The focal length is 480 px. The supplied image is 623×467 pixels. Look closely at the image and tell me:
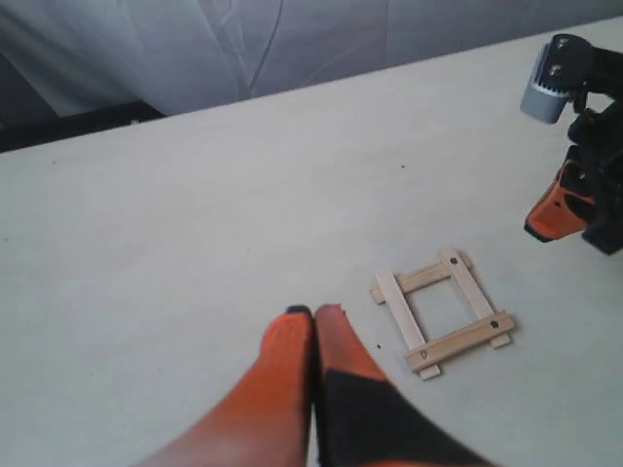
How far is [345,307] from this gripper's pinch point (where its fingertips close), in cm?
37.7

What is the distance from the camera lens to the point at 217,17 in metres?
0.73

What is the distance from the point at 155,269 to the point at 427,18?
0.60 meters

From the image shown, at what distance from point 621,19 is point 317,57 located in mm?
497

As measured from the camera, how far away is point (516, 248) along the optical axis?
20.52 inches

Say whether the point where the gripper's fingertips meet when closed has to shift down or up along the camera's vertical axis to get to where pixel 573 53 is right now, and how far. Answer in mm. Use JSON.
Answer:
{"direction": "up", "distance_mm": 127}

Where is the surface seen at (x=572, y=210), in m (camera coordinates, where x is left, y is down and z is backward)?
(-0.184, -0.001, -0.339)

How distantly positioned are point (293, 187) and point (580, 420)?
37.4 cm

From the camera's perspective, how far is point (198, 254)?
541 mm

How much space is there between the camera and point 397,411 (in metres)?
0.07

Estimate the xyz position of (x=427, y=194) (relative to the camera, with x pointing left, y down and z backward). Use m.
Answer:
(-0.142, -0.021, -0.575)

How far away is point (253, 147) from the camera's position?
0.64m

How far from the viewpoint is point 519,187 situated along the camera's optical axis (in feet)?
1.89

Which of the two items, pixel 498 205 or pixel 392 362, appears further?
pixel 498 205

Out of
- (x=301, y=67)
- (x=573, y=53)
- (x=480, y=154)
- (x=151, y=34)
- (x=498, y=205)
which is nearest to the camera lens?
(x=573, y=53)

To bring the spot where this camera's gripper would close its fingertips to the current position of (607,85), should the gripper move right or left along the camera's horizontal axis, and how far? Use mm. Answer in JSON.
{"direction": "right", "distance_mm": 176}

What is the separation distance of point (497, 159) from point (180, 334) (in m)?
0.43

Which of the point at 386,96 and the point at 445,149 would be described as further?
the point at 386,96

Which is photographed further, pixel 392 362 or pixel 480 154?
pixel 480 154

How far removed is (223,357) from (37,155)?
1.335ft

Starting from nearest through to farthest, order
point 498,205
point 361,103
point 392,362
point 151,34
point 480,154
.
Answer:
point 392,362 < point 498,205 < point 480,154 < point 361,103 < point 151,34

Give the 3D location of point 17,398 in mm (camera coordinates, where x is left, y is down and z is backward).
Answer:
(273, 174, -452)

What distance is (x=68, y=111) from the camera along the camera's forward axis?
1007 mm

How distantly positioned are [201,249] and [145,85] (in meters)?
0.42

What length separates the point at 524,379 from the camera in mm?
434

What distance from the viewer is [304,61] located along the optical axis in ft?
2.70

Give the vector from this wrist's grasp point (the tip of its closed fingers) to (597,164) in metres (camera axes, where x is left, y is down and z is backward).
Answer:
(-0.179, -0.061, -0.185)
